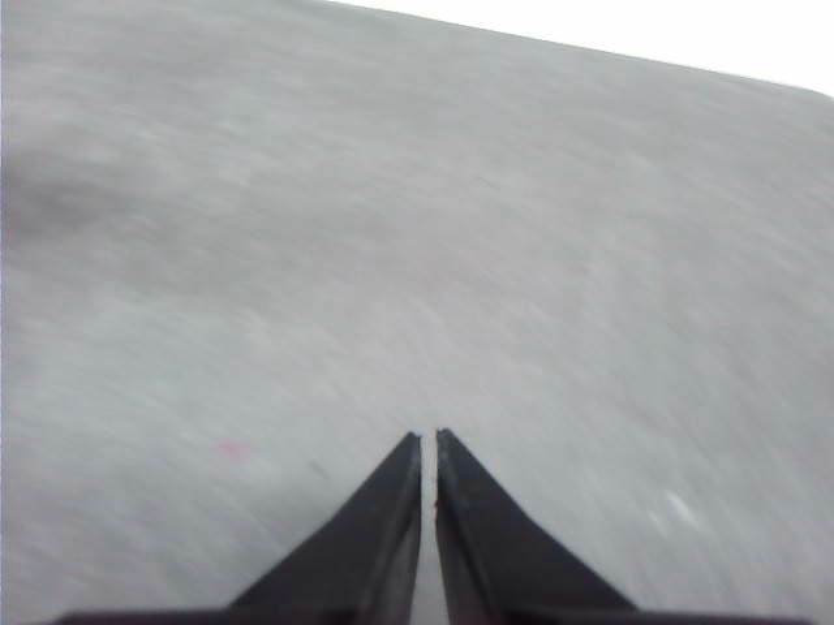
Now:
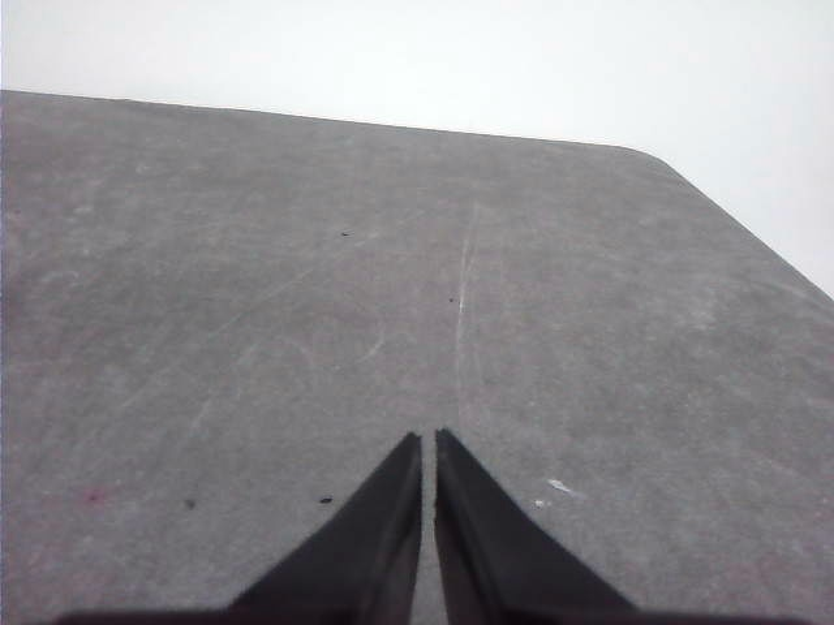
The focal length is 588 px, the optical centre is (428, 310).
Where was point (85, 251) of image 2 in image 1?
[230, 176]
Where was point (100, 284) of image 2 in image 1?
[243, 215]
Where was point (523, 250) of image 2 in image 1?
[672, 216]
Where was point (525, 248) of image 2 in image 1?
[676, 213]
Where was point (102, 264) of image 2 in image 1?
[245, 193]
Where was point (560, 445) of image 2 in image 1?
[686, 463]
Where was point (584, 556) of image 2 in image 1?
[695, 593]
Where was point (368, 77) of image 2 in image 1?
out of view
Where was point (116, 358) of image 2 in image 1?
[255, 300]
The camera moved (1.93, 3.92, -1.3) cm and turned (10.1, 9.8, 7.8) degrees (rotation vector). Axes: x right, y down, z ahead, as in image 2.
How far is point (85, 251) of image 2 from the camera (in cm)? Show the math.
Same point in image 1: (230, 176)
Lens distortion: small
With the camera's turn undone = (230, 176) rotated by (-10.1, -9.8, -7.8) degrees = (105, 312)
Disparity in y = 312 − 251 = 61 px
Pixels from centre = 312 − 310 = 2 px
Depth = (focal length × move down − pixels from centre × move ahead) / disparity = (588 × 3.92 − 2 × (-1.3)) / 61 = (2304.96 − (-2.6)) / 61 = 2307.56 / 61 = 37.8 cm
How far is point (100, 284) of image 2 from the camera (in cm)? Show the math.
Same point in image 1: (243, 215)
Lens distortion: small
With the camera's turn undone = (243, 215) rotated by (-10.1, -9.8, -7.8) degrees = (122, 351)
Disparity in y = 351 − 284 = 67 px
Pixels from centre = 351 − 310 = 41 px
Depth = (focal length × move down − pixels from centre × move ahead) / disparity = (588 × 3.92 − 41 × (-1.3)) / 67 = (2304.96 − (-53.3)) / 67 = 2358.26 / 67 = 35.2 cm
